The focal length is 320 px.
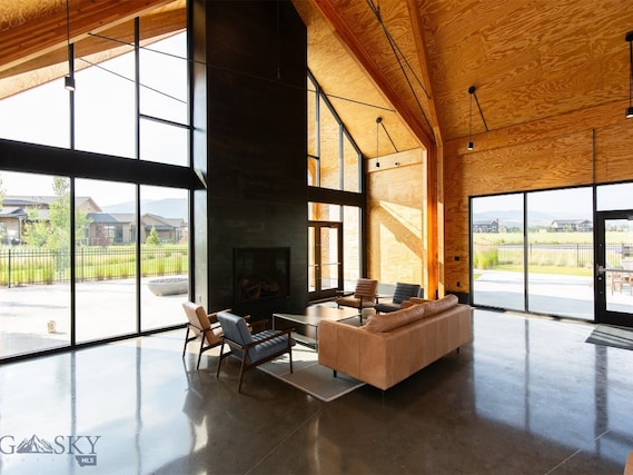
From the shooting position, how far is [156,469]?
237 centimetres

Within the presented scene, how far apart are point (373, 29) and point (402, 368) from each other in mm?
6209

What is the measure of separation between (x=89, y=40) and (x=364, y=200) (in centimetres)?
719

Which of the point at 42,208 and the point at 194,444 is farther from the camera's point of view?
the point at 42,208

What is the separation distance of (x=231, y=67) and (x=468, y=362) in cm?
654

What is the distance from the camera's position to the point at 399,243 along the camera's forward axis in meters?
9.05

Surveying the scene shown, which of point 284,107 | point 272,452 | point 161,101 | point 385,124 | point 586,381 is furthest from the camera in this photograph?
point 385,124

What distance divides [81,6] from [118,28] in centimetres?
124

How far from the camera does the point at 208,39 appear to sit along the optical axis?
580cm

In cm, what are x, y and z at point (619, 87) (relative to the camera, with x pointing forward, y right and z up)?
(564, 548, 272)

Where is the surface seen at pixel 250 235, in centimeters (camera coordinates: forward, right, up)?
(638, -132, 5)

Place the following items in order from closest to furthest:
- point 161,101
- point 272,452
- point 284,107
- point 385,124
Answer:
point 272,452 → point 161,101 → point 284,107 → point 385,124

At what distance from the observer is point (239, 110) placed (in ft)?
20.5

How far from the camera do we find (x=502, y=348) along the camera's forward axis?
4.85 metres

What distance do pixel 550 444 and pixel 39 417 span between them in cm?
464

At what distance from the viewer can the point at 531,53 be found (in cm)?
559

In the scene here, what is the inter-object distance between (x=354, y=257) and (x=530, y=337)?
5157 millimetres

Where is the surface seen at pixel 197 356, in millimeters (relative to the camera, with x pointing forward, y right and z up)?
(4647, -1736, -1737)

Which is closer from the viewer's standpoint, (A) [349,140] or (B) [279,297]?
(B) [279,297]

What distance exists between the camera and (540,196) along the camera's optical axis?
22.5 feet

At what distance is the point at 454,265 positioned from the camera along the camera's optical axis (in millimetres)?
8115

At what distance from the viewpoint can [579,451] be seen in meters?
2.51

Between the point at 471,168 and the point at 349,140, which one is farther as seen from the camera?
the point at 349,140
